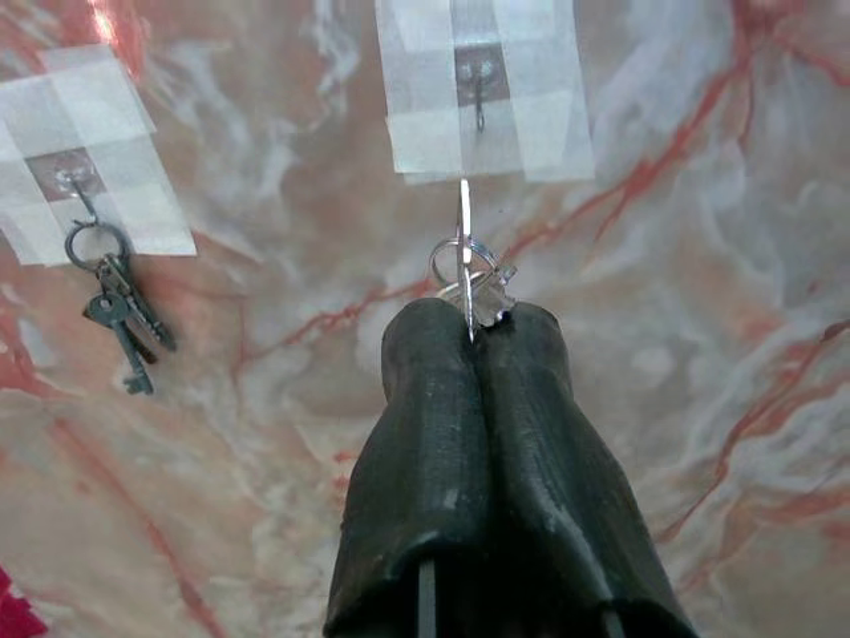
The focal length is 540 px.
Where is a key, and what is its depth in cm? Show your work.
Position in the image: (108, 309)
Endpoints: (99, 293), (151, 392)
Apparent size = sqrt((151 - 99)**2 + (392 - 293)**2) = 112 px
Real size ~ 6.5 cm
Distance from the camera = focal length * real size / apparent size = 540 * 6.5 / 112 = 31.3 cm
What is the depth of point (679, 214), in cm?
27.2
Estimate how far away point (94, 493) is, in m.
0.379
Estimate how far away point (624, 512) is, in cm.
6.1
